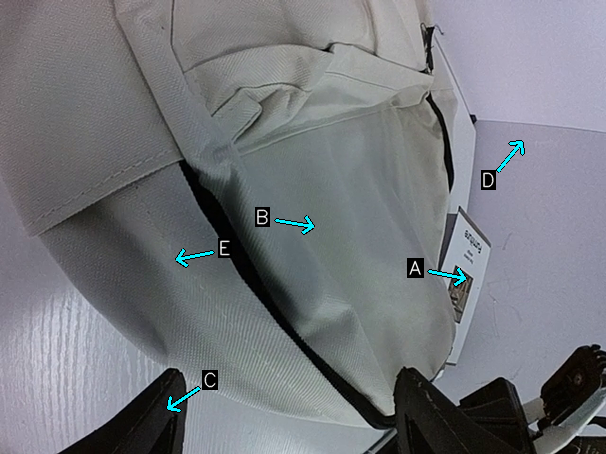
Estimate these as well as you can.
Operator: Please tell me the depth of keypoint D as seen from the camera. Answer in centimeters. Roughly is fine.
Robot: about 65 centimetres
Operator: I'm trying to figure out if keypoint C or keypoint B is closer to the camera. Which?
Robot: keypoint C
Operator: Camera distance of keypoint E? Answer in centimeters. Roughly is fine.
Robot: about 9 centimetres
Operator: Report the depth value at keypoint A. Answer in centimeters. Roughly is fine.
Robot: about 44 centimetres
